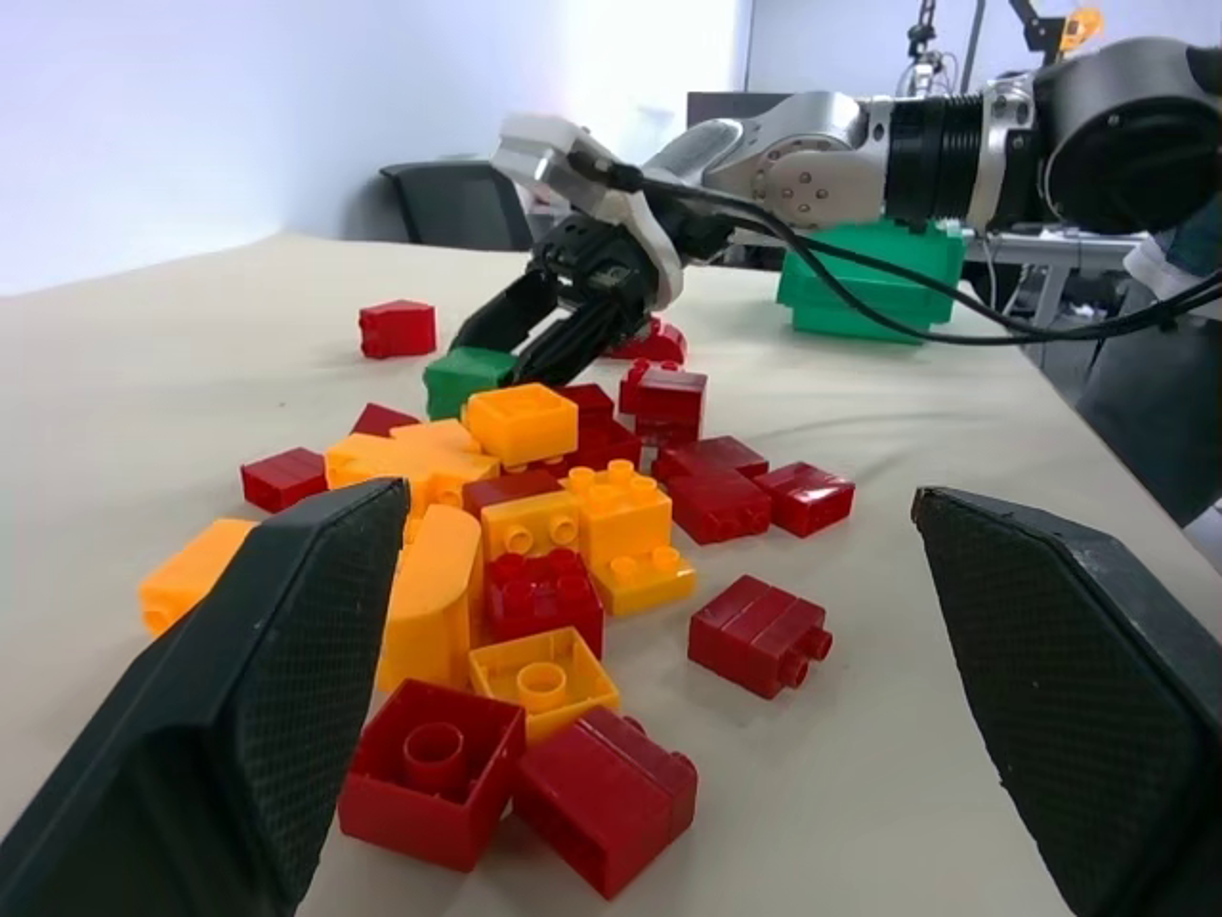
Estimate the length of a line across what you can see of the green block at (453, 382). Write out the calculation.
Physical span ≈ 4.3 cm
Opposite edges: (425, 404), (494, 352)
Span in the image = sqrt((494 - 425)^2 + (404 - 352)^2) = 86 px
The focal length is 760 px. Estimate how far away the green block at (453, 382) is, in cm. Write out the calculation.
Depth = focal length * physical span / span in the image = 760 * 4.3 / 86 = 38.0 cm
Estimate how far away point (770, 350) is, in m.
0.555
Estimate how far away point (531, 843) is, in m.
0.168
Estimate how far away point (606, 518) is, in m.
0.252
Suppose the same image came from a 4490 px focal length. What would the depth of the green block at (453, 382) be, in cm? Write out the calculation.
Depth = focal length * physical span / span in the image = 4490 * 4.3 / 86 = 224.5 cm
